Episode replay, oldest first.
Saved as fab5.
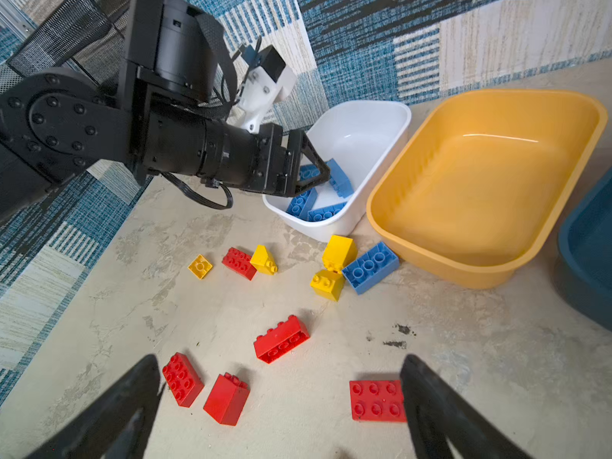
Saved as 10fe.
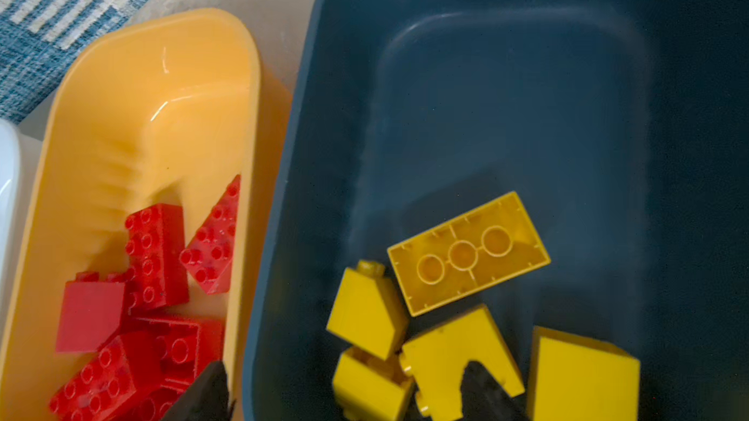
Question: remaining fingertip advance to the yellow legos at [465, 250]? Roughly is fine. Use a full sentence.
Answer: In the pointing direction, the distance still to close between the jaws and the yellow legos at [465, 250] is 7 cm.

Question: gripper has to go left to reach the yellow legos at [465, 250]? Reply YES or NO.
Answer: NO

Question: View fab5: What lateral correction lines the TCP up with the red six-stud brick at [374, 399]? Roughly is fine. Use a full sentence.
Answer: Compared with the fingertips, the red six-stud brick at [374, 399] sits off to the side by 9 cm right.

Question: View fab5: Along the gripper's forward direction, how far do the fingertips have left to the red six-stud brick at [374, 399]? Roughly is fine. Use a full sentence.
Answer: The gripper's remaining advance to be level with the red six-stud brick at [374, 399] is 9 cm.

